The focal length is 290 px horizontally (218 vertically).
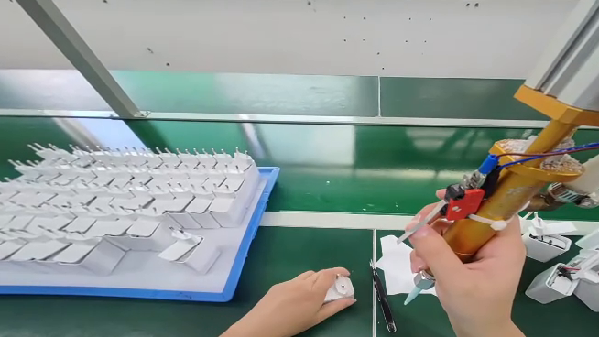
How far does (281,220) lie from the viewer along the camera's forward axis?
19.88 inches

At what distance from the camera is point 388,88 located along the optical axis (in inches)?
38.27

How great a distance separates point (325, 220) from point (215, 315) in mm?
254

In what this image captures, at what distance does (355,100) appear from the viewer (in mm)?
934

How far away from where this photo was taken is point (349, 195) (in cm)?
55.2

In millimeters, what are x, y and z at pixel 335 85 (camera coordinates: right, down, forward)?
(123, -344, 1029)

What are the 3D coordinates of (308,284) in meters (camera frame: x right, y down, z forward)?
(0.008, 0.183, 0.319)

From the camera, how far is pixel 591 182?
11.6cm

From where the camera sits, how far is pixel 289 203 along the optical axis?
22.79 inches

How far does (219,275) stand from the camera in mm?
397

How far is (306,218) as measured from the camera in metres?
0.506

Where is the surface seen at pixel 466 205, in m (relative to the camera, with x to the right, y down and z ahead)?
(0.087, 0.024, 0.136)

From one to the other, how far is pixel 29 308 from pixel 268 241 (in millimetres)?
335

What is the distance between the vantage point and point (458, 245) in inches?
6.40
